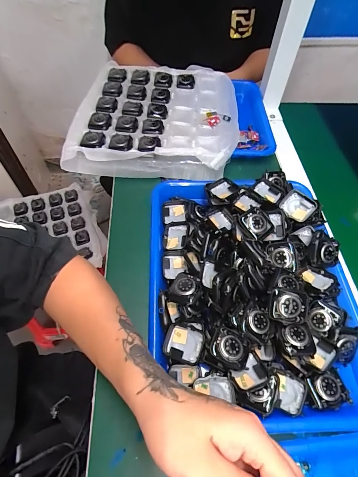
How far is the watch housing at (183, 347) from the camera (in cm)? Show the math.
Opposite edges: (163, 344), (204, 344)
True size ≈ 4.5 cm
Size in pixels = 204 − 163 = 41 px
Focal length ≈ 280 px
Depth = focal length × true size ÷ size in pixels = 280 × 4.5 ÷ 41 = 30.7 cm
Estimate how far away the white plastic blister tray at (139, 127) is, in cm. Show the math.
Opposite edges: (69, 127), (239, 136)
True size ≈ 33.5 cm
Size in pixels = √((239 − 69)² + (136 − 127)²) = 170 px
Depth = focal length × true size ÷ size in pixels = 280 × 33.5 ÷ 170 = 55.2 cm
